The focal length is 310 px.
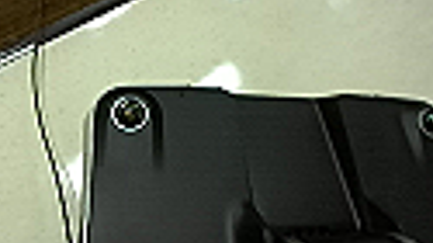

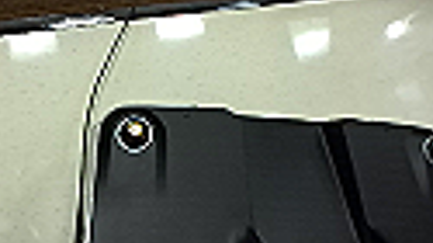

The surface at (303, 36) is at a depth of 38.5 inches.
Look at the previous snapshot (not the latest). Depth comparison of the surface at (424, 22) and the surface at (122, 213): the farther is the surface at (424, 22).
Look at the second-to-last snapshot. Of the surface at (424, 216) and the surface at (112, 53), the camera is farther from the surface at (112, 53).
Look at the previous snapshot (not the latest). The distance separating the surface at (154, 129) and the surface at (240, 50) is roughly 20.3 inches.
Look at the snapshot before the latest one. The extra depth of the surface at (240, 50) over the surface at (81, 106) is 7.3 inches.
